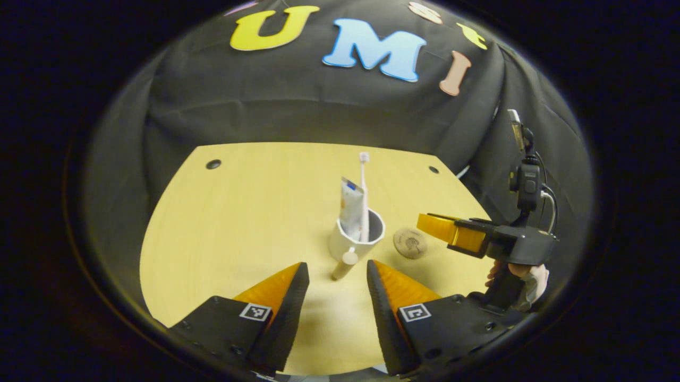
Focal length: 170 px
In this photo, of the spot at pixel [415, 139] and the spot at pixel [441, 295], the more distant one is the spot at pixel [415, 139].
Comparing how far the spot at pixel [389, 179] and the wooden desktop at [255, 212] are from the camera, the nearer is the wooden desktop at [255, 212].
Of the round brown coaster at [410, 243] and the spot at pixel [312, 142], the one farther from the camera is the spot at pixel [312, 142].
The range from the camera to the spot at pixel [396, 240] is 41.6cm.
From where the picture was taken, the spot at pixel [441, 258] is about 38.6cm away.
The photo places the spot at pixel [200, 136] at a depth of 56.2cm.
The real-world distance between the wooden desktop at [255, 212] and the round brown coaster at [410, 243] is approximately 43.0cm.
